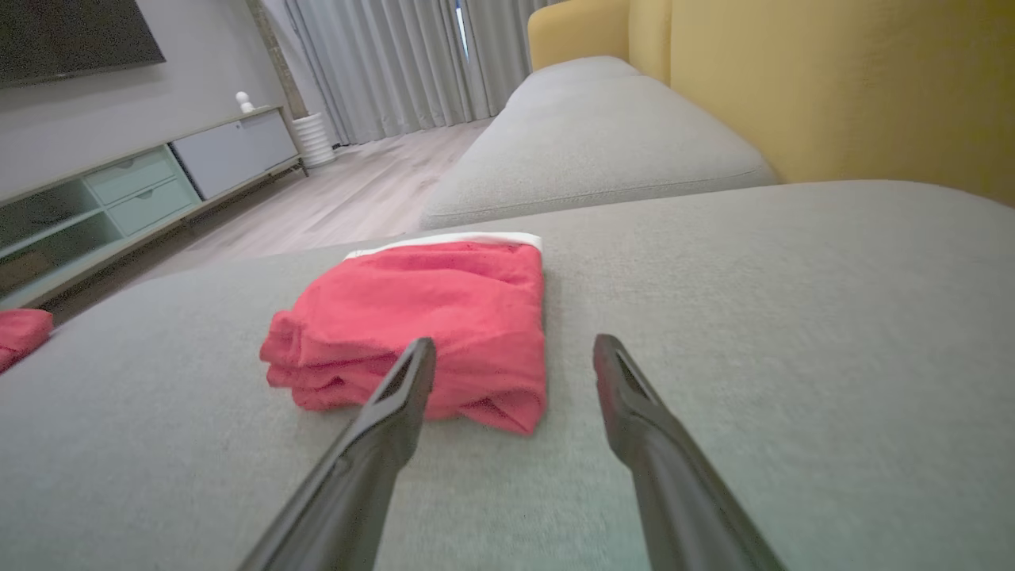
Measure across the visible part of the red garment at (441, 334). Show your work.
Actual span ≈ 13.9 cm
Endpoints: (271, 324), (544, 340)
Apparent span = √((544 - 271)² + (340 - 324)²) = 273 px
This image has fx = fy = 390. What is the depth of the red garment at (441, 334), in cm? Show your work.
Depth = focal length × actual span / apparent span = 390 × 13.9 / 273 = 19.9 cm
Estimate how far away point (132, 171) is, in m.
1.749
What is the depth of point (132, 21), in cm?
198.0
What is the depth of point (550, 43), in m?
2.390
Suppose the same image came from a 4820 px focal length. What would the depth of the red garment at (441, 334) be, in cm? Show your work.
Depth = focal length × actual span / apparent span = 4820 × 13.9 / 273 = 245.4 cm
